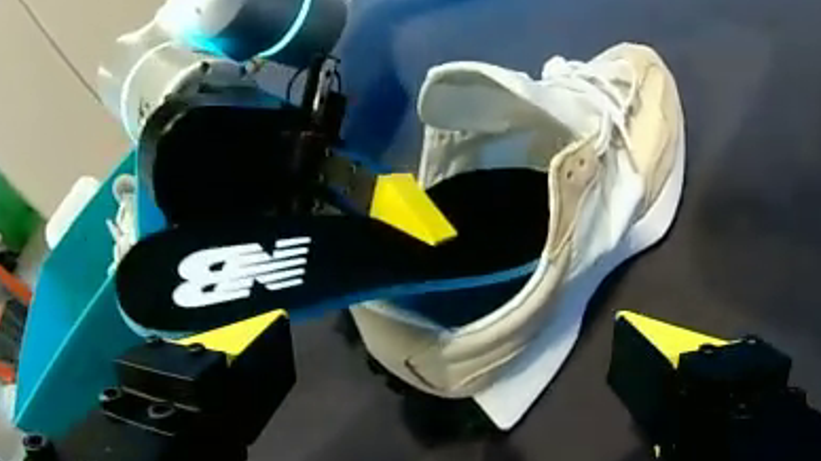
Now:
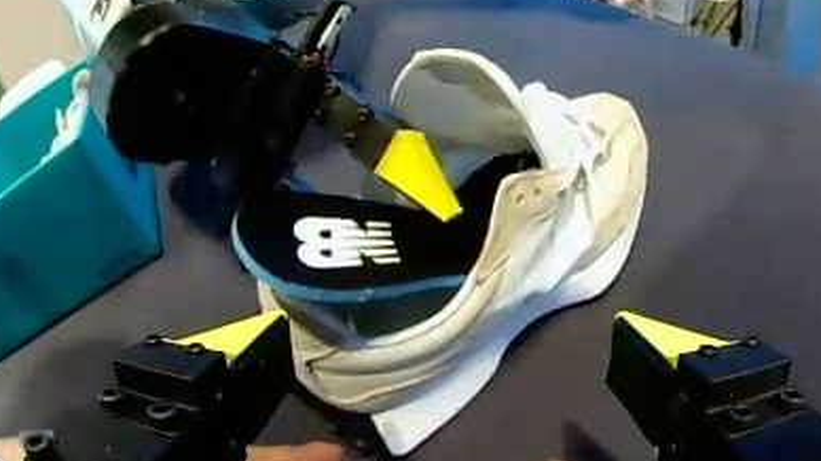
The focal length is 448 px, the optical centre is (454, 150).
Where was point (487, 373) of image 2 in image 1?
[572, 336]
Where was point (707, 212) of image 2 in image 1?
[737, 122]
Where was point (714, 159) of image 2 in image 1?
[729, 71]
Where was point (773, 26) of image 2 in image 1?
out of view
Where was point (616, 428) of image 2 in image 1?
hidden
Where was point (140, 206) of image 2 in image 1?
hidden
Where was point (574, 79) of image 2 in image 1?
[578, 37]
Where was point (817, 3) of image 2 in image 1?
out of view
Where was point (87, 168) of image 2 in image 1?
hidden
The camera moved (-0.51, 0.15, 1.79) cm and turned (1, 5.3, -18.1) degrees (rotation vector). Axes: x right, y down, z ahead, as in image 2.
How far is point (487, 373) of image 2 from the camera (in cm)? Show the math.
Match in image 1: (572, 336)
Lens distortion: too large to triangulate
Estimated depth ≈ 21.9 cm
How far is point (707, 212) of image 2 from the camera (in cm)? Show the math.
Match in image 1: (737, 122)
Lens distortion: too large to triangulate
Estimated depth ≈ 29.0 cm
